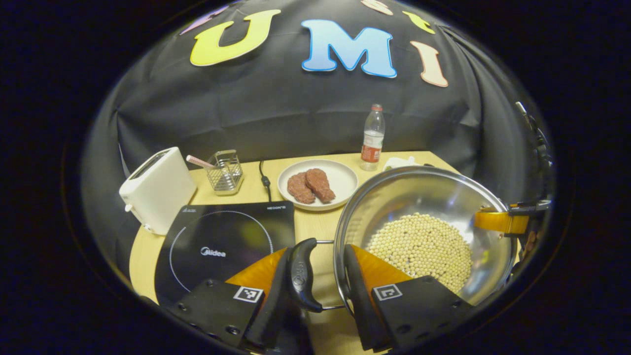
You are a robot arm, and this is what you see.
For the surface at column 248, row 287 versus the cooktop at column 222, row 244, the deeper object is the cooktop at column 222, row 244.
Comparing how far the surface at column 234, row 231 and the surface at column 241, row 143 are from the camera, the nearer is the surface at column 234, row 231.
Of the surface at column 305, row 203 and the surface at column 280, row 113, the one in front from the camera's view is the surface at column 305, row 203.
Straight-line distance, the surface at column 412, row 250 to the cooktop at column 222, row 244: 11.5 inches.
